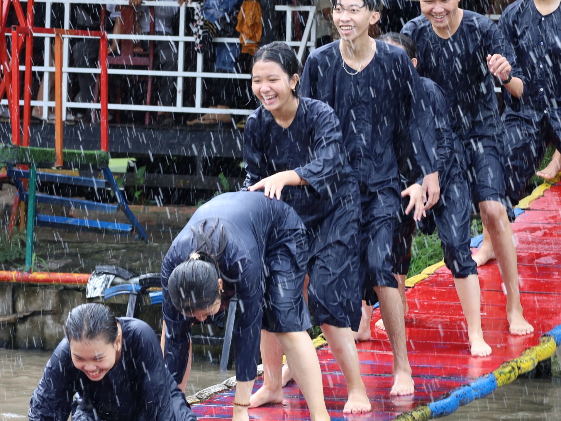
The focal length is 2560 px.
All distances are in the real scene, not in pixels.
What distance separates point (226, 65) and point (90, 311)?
12.1 metres

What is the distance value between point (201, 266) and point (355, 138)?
2.37 m

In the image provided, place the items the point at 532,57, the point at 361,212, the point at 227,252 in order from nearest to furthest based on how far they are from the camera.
the point at 227,252
the point at 361,212
the point at 532,57

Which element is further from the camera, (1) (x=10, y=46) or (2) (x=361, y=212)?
(1) (x=10, y=46)

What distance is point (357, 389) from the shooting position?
10522 millimetres

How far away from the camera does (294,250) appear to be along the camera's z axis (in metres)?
9.81

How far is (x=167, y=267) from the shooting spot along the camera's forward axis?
936cm

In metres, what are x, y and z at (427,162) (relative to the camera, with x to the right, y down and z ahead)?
(0.63, -0.21, 10.95)

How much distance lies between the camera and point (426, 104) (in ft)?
35.9

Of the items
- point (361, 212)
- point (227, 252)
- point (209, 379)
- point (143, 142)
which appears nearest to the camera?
point (227, 252)

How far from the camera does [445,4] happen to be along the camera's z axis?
11710 mm

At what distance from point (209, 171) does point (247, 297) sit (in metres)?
13.8

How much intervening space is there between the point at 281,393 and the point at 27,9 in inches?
284

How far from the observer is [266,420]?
34.7 ft

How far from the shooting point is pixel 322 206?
10372 millimetres

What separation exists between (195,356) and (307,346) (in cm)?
760

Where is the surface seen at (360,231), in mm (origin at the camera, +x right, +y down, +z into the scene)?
(337, 90, 10821)

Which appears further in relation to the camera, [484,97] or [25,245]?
[25,245]

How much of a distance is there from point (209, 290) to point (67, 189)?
1728 centimetres

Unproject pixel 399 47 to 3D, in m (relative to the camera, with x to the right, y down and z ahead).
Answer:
(0.51, -0.70, 10.94)

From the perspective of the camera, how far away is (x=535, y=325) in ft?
40.1

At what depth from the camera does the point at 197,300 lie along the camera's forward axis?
858 cm
